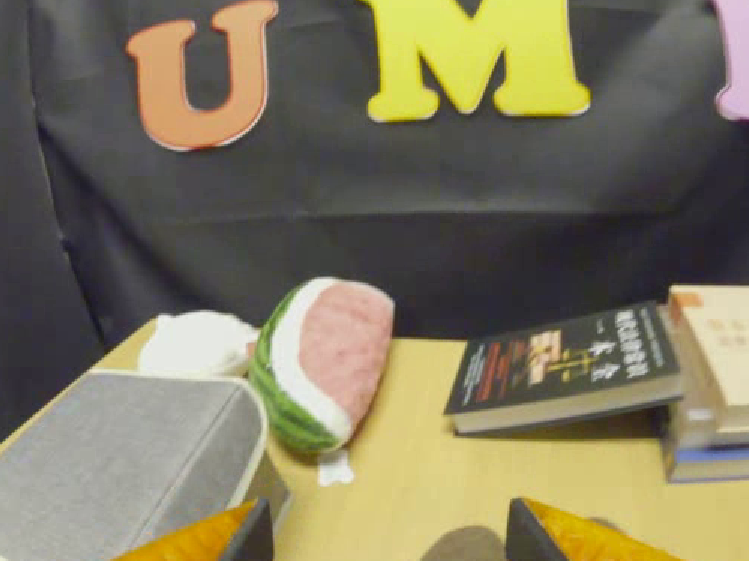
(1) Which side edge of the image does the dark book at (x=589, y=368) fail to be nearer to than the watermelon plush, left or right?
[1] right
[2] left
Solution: 2
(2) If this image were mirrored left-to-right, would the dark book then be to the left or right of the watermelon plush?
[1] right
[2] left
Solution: 2
